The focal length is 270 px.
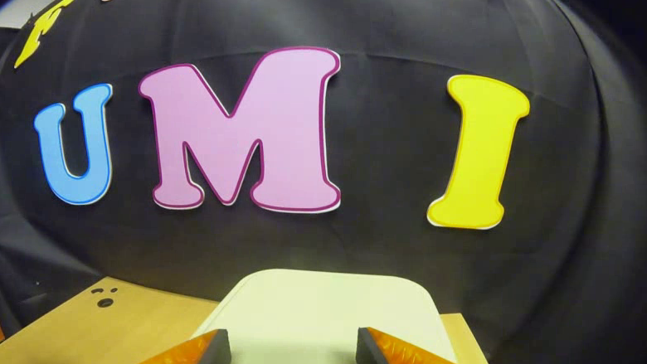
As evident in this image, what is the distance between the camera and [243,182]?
1.378 ft

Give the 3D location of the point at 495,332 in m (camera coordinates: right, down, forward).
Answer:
(0.507, 0.436, 0.510)

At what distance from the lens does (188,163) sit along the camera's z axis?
0.413 m

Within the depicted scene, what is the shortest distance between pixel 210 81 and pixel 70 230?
625 millimetres

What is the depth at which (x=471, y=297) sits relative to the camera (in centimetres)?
50.0

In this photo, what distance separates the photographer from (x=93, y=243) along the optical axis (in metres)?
0.501

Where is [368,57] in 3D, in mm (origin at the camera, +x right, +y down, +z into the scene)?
(72, -213, 355)

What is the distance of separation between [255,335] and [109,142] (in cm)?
49.6

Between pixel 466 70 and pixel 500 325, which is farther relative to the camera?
pixel 500 325

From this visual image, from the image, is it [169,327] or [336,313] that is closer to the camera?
[336,313]

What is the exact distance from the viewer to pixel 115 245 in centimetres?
50.0

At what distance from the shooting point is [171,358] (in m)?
0.081

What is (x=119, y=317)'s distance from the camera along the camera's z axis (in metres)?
0.434

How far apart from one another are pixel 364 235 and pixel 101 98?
594 millimetres

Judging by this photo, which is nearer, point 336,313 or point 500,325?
point 336,313

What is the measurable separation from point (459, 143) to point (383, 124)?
126 millimetres

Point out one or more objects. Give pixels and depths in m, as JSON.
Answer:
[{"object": "pale square plastic bin lid", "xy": [323, 313], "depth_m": 0.204}]

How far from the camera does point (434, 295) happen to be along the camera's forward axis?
19.95 inches
